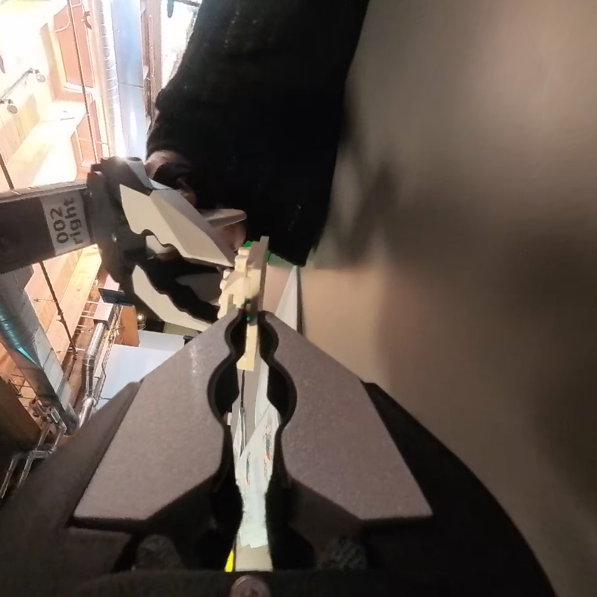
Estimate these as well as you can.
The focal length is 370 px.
[INFO] measured depth of point [512, 281]: 4.3 in.
[INFO] point [477, 31] depth: 6.0 in.
[INFO] distance between point [512, 281] and point [74, 12]: 264.5 in.
